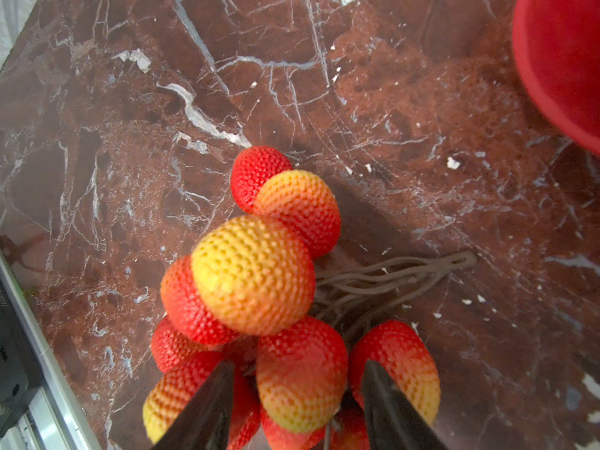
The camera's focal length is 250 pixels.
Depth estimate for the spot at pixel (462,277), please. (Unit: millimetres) Roughly 127 millimetres from the viewpoint.
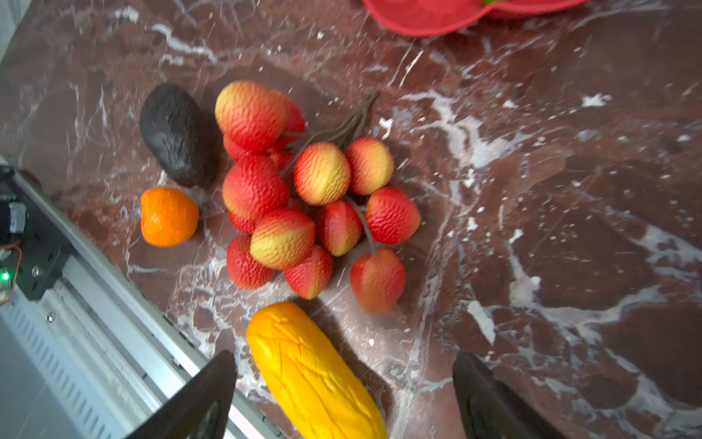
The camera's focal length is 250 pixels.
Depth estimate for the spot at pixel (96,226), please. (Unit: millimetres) Roughly 277 millimetres from the viewpoint.
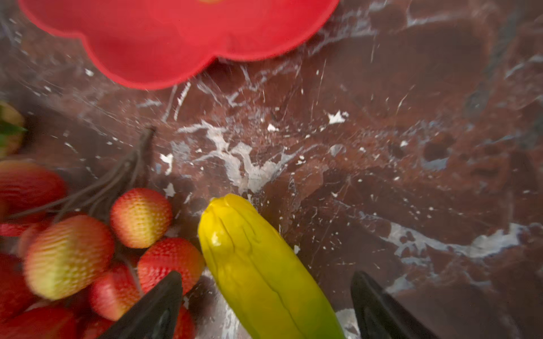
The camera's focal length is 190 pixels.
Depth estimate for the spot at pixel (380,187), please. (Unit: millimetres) Roughly 141 millimetres from the viewpoint.
